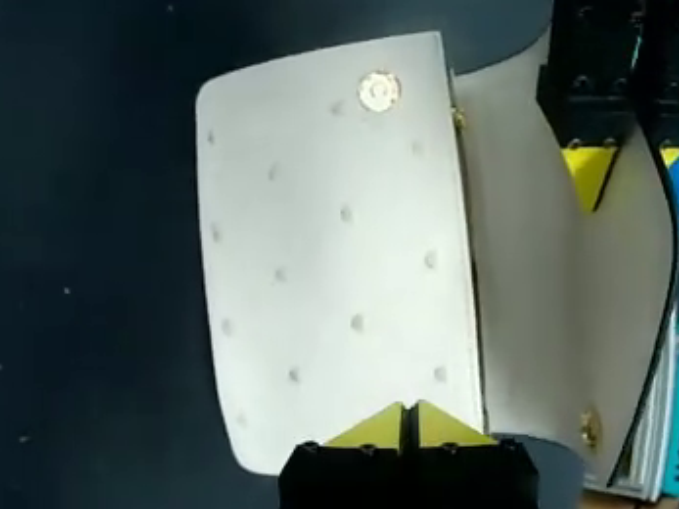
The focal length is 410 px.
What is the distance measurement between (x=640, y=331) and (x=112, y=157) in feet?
0.829

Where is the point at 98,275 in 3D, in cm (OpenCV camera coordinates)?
(-13.1, 1.1, 19.6)

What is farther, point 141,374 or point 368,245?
point 141,374

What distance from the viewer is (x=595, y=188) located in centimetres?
11.5

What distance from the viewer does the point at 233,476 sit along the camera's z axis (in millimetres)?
218

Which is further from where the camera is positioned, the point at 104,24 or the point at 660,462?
the point at 660,462

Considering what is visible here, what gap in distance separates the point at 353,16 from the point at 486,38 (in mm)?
171

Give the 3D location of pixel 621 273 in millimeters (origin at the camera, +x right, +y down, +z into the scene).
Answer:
(87, 6, 107)

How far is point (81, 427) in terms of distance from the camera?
179 mm

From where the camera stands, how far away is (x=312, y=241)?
18.6 cm

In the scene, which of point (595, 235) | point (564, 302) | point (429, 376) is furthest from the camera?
point (429, 376)

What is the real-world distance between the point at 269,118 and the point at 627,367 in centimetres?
18.3

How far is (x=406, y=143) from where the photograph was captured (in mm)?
172

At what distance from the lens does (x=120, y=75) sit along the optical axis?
205 mm

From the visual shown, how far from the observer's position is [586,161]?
4.23 inches

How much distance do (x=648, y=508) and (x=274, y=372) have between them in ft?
3.234

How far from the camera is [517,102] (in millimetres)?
155

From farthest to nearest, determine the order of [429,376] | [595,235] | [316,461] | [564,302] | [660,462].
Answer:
[660,462]
[429,376]
[564,302]
[595,235]
[316,461]

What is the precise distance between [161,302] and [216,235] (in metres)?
0.051

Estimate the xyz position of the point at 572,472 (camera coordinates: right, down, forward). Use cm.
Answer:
(27.3, 27.3, 39.7)

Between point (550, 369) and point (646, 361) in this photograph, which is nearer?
point (646, 361)

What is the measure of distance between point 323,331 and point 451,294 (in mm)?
59

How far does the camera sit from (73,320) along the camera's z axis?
186 millimetres
